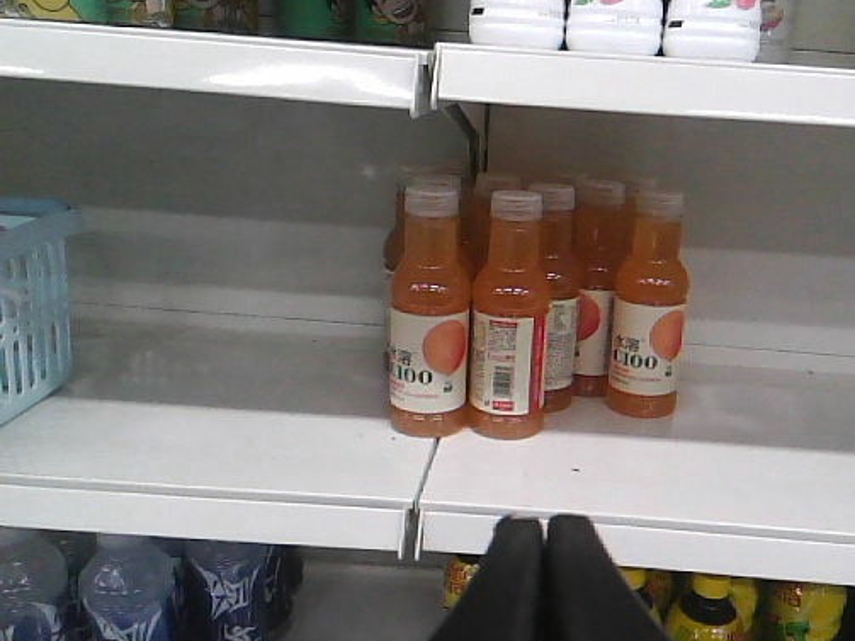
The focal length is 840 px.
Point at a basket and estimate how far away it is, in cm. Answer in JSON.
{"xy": [36, 335], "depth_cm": 66.5}
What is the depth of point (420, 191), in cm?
62.7
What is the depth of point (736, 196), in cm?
84.1
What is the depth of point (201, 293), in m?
0.883
